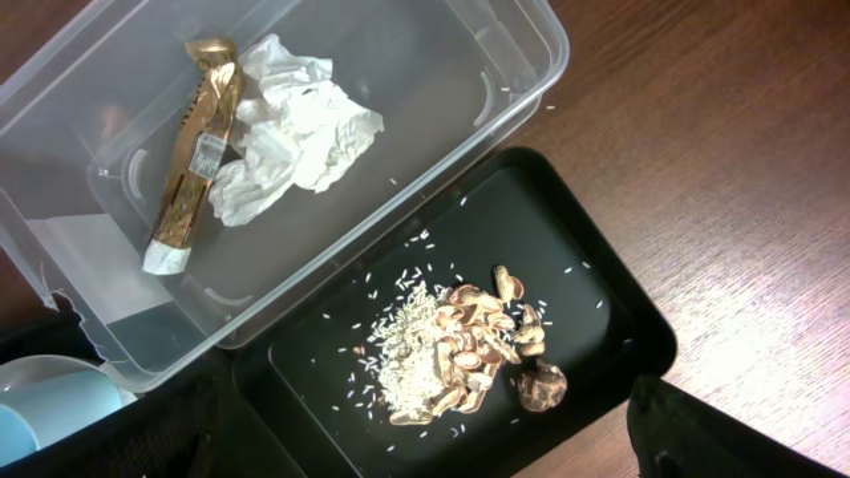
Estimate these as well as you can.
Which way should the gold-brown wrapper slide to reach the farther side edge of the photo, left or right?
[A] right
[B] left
A
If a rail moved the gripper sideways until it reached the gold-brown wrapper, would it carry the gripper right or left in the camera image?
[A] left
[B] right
A
